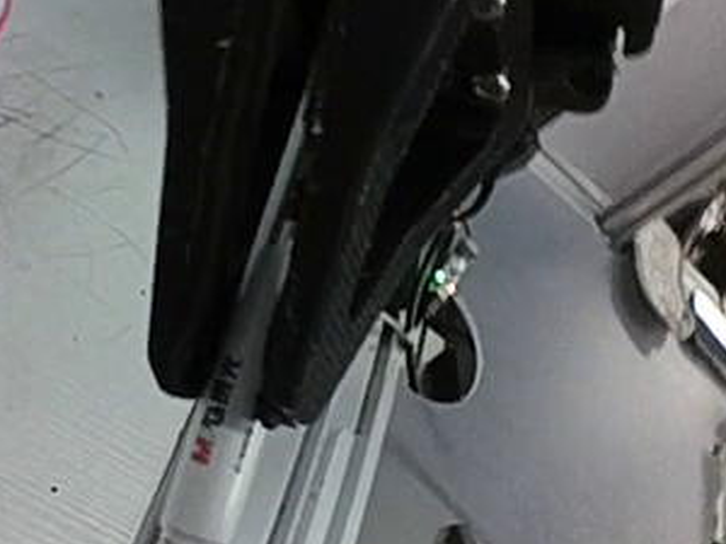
Operator: Checking: how far is the white marker at [206, 499] from my camera right now in m? Just the number.
Robot: 0.105
Operator: Calculate the distance from the surface at [514, 499] to the white marker at [206, 499]. (in m) Just the number.
Robot: 0.456
Operator: Could you estimate how far the surface at [598, 467] is from the camera in m? Just the number.
Robot: 0.606
Operator: Can you tell how far the surface at [231, 334] is from the camera in m? Just the number.
Robot: 0.111
Operator: Give me the depth of the surface at [342, 230]. (in m) Just the number.
Robot: 0.103
Operator: What's nearer the camera in this picture, the surface at [620, 492] or the surface at [112, 129]?
Robot: surface at [112, 129]
Operator: Judge whether the surface at [514, 499] lies more than 0.3 m away from the camera. Answer yes or no.
Robot: Yes.
Operator: From this vantage point, how far off is the surface at [504, 487] in m? Just the number.
Robot: 0.526
